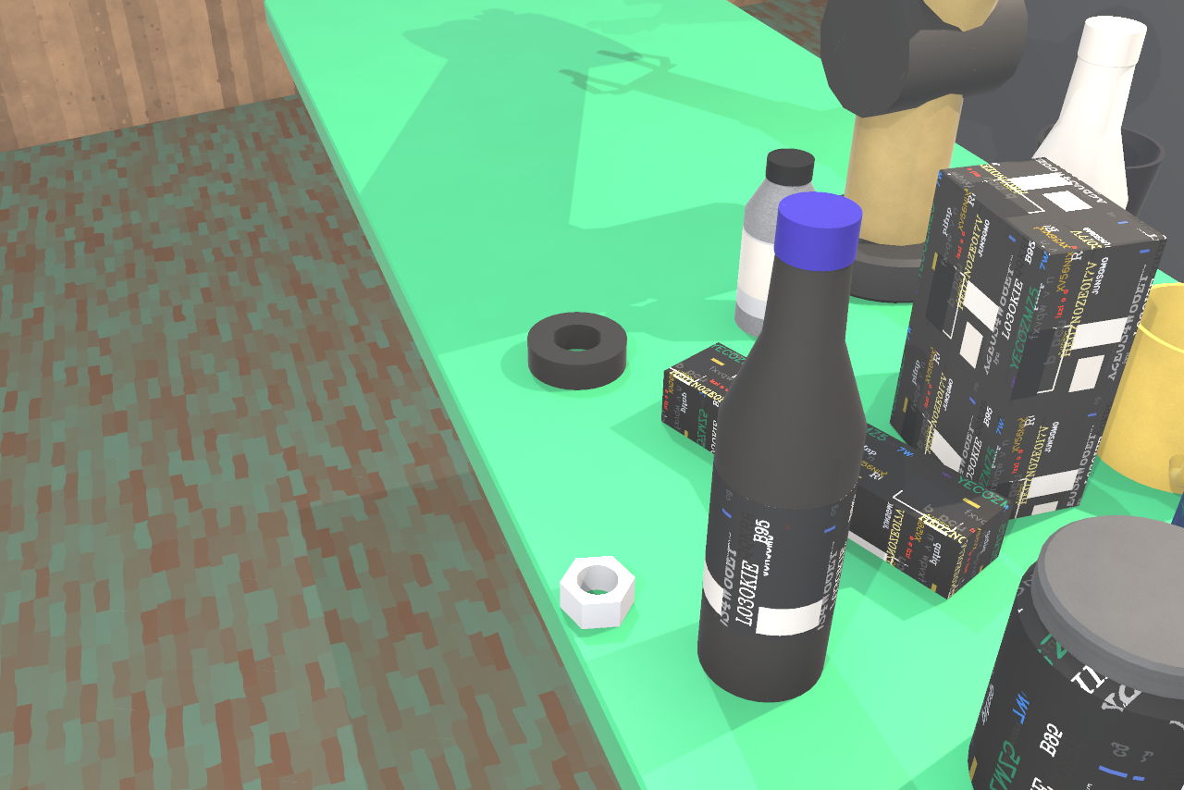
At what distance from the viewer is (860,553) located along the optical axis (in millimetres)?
601

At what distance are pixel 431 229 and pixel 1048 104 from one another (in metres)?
0.807

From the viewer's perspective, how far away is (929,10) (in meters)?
0.709

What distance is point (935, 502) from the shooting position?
57.5 centimetres

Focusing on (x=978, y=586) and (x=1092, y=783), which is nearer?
(x=1092, y=783)

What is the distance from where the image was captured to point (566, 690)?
62.19 inches

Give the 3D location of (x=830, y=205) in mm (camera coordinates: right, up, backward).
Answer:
(86, 68, -414)

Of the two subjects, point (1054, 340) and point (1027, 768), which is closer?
point (1027, 768)

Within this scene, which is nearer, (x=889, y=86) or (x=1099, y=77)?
(x=1099, y=77)

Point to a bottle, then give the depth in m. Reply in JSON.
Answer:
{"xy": [786, 466], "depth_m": 0.442}

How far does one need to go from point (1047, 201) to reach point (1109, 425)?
16.1cm

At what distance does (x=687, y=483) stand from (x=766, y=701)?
0.158 meters

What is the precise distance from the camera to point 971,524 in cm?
56.2

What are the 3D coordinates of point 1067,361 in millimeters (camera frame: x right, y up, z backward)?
(235, 17, -566)

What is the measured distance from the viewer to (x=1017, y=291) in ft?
1.806

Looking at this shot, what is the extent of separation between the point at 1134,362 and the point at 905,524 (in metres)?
0.173

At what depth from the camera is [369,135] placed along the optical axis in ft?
3.466

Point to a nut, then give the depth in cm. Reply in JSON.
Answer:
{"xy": [597, 579], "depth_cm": 57.3}

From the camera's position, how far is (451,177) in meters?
0.983
